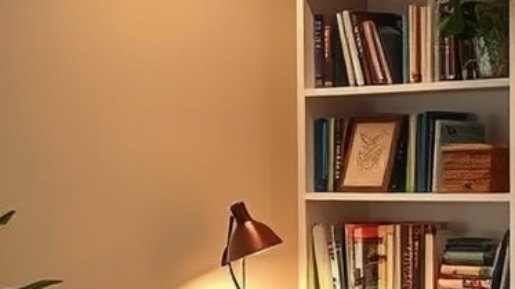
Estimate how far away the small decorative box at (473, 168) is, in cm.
520.7
